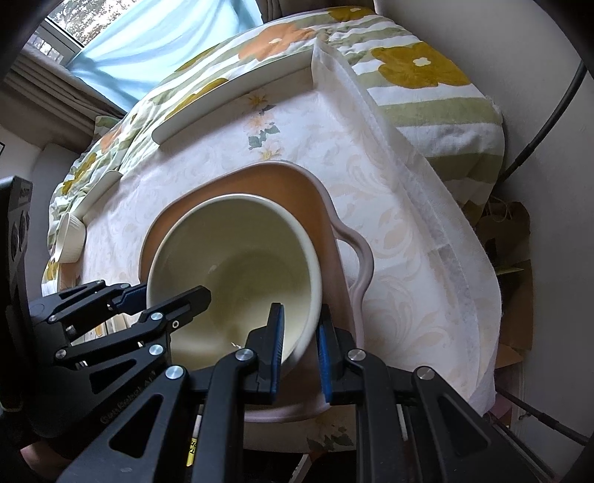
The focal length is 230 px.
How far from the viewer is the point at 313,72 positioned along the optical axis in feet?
0.654

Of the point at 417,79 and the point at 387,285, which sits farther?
the point at 417,79

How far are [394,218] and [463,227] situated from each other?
0.202 ft

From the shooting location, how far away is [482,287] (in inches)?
3.82

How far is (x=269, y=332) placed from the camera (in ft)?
0.295

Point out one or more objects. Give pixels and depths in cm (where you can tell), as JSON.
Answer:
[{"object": "blue curtain", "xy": [149, 41]}, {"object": "bowl", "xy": [234, 260], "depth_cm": 15.7}, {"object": "looped handle", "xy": [362, 260], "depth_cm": 9.7}, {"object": "small ribbed white dish", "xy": [71, 238]}]

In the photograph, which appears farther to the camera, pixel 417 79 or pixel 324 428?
pixel 417 79

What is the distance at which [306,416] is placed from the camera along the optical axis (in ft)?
0.285

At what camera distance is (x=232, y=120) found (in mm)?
239

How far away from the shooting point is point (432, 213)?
11.9 cm

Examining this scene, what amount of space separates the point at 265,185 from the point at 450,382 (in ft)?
0.604

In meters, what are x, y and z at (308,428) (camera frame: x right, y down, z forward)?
(0.009, 0.134, 0.137)

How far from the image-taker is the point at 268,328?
0.092 m

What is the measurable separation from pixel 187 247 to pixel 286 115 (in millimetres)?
174

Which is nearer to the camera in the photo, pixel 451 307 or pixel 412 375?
pixel 412 375

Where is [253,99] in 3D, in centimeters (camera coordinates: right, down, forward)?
(-5.4, -19.2, 23.3)

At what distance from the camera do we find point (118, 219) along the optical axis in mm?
278

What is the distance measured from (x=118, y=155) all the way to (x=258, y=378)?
108.9 cm
